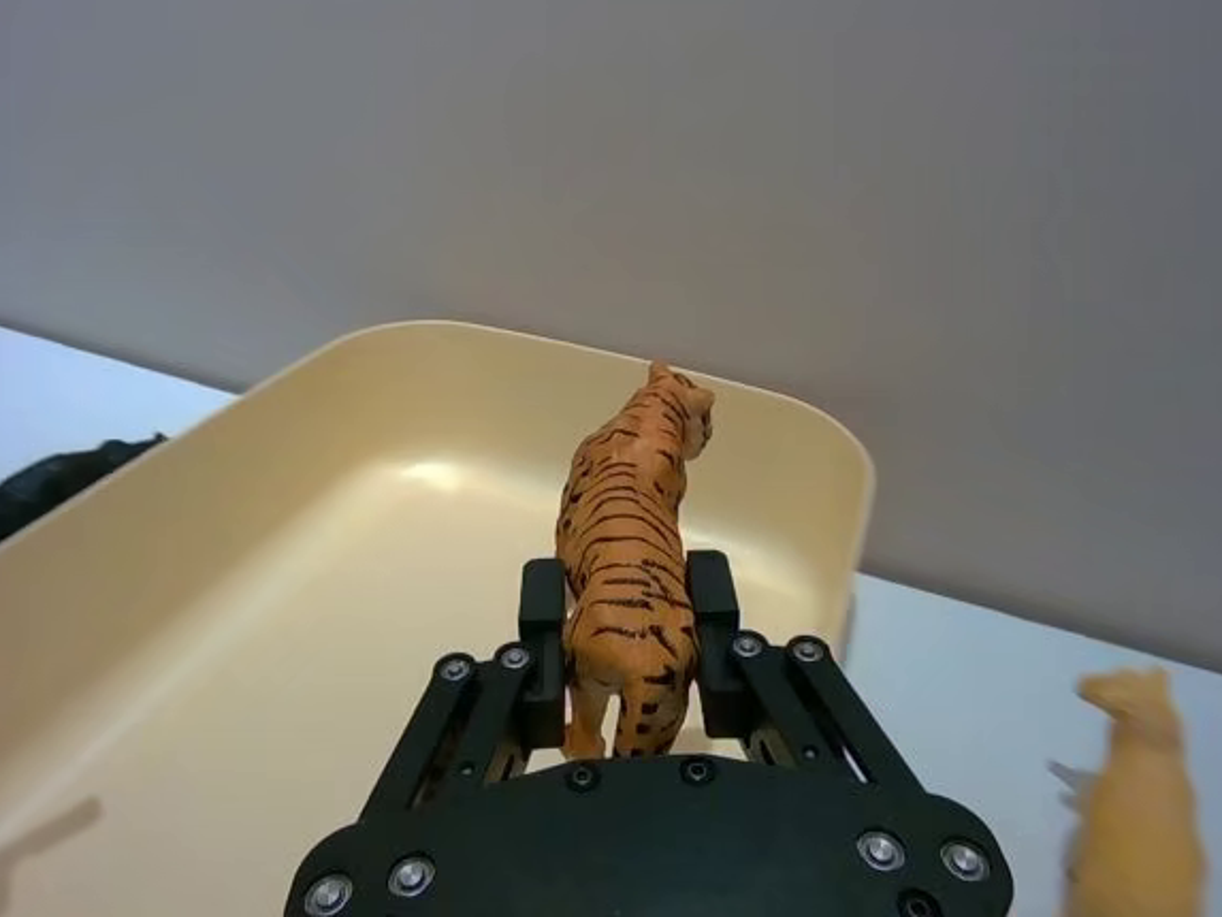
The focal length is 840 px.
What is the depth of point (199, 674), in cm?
31.9
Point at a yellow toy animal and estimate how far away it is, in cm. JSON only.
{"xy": [1137, 800], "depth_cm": 23.2}
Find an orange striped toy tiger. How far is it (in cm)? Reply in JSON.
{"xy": [634, 544], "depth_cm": 17.0}
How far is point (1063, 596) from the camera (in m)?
0.358
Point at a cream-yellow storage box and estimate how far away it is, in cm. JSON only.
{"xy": [182, 600], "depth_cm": 32.7}
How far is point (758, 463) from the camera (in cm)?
36.7
